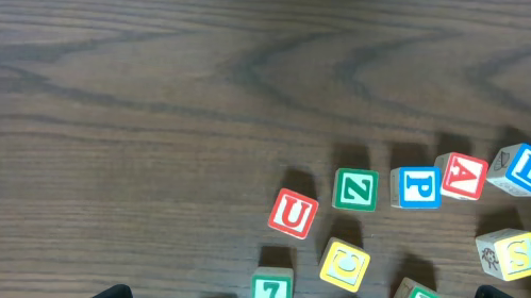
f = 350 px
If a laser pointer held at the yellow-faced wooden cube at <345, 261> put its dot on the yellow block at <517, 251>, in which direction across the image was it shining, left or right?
right
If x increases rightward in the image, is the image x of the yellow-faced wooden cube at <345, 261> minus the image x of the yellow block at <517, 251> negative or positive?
negative
